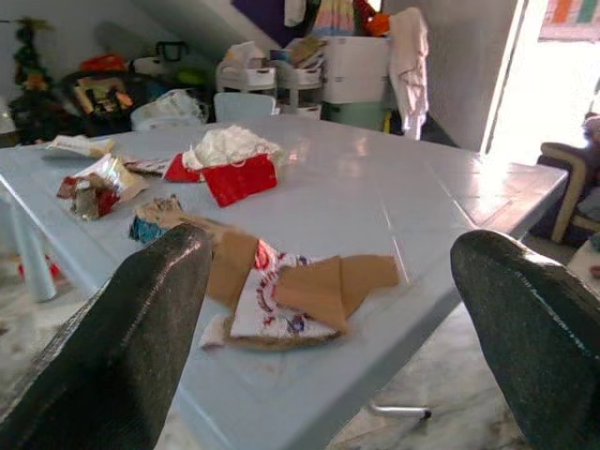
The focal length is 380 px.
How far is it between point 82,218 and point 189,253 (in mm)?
422

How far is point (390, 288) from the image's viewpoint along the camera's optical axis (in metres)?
0.337

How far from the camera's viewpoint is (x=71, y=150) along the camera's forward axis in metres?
0.646

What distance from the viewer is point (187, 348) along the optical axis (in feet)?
0.296

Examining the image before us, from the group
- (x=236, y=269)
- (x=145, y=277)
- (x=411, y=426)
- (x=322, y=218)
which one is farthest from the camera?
(x=411, y=426)

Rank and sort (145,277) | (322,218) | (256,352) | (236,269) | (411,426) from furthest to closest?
(411,426), (322,218), (236,269), (256,352), (145,277)

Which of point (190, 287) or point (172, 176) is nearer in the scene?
point (190, 287)

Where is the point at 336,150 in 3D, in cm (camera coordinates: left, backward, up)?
(-7.8, -81.3, 14.6)

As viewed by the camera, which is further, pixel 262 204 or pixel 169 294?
pixel 262 204

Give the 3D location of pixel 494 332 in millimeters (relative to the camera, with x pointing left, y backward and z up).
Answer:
(-43, -83, -25)

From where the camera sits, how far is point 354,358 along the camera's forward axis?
10.27 inches

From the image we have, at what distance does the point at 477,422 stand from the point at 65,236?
1.073 meters

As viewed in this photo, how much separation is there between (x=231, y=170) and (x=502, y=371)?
471mm

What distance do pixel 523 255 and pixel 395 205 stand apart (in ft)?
1.488

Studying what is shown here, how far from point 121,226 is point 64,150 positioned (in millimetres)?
328

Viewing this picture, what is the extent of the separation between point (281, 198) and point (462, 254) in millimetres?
440

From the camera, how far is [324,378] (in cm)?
24.4

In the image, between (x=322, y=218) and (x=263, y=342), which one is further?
(x=322, y=218)

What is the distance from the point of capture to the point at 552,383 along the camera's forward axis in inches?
2.60

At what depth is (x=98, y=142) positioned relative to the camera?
72.4 cm

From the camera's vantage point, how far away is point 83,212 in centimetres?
43.8

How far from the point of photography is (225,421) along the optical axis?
0.696 feet

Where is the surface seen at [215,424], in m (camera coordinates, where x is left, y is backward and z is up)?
(0.046, -0.210, -0.113)
